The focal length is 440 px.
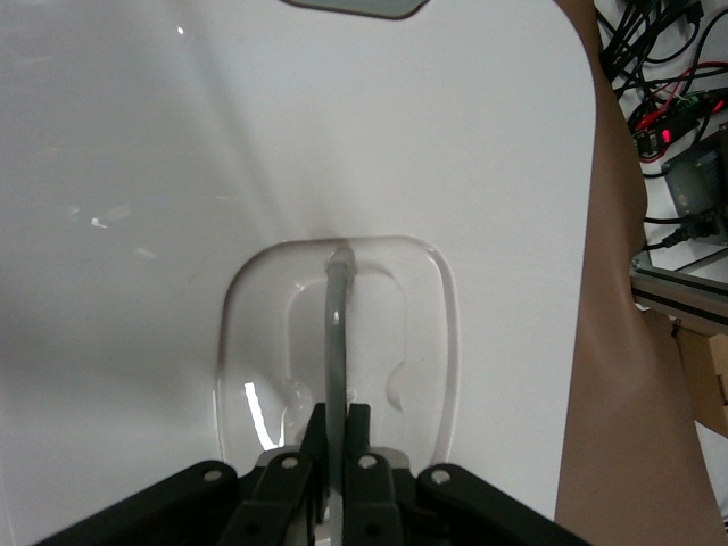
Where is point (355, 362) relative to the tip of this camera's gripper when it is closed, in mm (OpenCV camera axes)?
(5, -27, 19)

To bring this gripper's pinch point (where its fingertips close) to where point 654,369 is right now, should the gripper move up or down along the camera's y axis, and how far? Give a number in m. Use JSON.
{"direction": "down", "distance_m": 0.068}

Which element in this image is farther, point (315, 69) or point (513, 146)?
point (513, 146)

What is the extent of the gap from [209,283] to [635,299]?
0.58 metres

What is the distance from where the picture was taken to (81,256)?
14.5 cm

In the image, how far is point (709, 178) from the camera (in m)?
0.53

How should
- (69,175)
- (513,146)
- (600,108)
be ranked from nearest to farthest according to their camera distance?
(69,175)
(513,146)
(600,108)

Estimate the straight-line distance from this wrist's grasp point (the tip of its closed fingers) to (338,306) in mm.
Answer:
56

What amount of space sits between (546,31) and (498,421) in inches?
6.04

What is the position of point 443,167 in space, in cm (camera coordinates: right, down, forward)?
(2.8, -4.1, 16.5)

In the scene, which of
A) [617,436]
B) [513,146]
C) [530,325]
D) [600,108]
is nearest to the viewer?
[513,146]

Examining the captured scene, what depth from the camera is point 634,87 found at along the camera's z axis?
54.2cm

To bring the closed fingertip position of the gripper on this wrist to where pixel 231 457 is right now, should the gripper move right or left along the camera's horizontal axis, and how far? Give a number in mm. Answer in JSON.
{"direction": "left", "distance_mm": 44}

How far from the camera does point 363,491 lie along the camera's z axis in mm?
101

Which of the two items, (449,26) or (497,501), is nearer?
(497,501)

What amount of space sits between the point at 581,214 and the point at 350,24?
0.11 m

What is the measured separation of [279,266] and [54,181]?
0.247 feet

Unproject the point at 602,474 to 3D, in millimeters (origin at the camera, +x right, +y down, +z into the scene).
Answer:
(345, 290, 643)

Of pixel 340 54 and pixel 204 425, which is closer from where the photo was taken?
pixel 340 54

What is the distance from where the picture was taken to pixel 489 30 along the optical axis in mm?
145

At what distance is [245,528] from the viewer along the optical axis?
8.6 cm

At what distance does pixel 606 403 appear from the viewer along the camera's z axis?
616 mm

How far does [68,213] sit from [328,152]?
86 mm

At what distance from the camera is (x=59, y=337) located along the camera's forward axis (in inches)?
5.94

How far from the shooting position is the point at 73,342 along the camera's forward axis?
152mm

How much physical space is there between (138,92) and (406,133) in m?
0.09

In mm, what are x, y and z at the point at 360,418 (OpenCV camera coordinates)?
(-3, 47, 148)
